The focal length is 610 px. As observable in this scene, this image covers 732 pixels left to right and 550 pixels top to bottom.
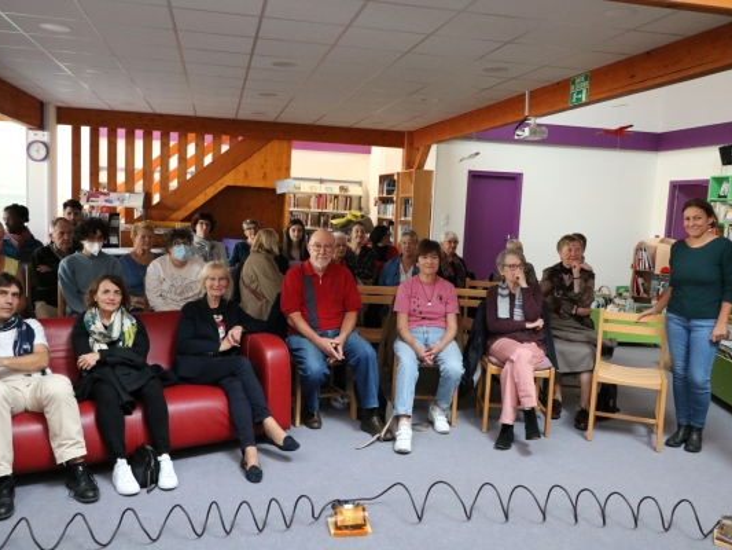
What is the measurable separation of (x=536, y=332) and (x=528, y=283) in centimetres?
36

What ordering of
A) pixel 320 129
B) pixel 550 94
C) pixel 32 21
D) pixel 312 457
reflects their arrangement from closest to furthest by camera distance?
pixel 312 457 < pixel 32 21 < pixel 550 94 < pixel 320 129

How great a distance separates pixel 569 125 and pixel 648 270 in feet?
8.33

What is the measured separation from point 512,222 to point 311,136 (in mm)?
3317

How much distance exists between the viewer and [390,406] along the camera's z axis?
4437 millimetres

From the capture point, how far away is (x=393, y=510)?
292 centimetres

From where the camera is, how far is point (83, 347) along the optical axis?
10.7 feet

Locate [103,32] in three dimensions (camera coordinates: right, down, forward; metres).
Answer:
(-1.94, -1.79, 4.50)

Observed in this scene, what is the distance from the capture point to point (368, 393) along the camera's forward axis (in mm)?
3938

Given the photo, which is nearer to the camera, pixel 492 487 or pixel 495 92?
pixel 492 487

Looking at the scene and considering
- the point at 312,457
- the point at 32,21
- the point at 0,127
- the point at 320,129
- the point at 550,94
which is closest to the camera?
the point at 312,457

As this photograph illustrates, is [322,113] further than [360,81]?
Yes

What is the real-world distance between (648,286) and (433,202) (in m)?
3.15

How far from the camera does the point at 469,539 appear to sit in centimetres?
269

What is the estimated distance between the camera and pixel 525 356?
388 cm

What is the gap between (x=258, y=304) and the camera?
473cm

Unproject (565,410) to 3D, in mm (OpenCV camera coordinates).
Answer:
(1505, 1023, 4667)

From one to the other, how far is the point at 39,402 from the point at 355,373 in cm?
184

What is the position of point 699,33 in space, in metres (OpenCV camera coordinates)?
(2.20, -1.59, 4.08)

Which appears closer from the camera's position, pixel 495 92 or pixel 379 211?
pixel 495 92

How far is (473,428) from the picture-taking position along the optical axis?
4.18m

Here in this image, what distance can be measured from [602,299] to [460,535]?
552 centimetres

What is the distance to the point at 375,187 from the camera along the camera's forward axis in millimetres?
11723
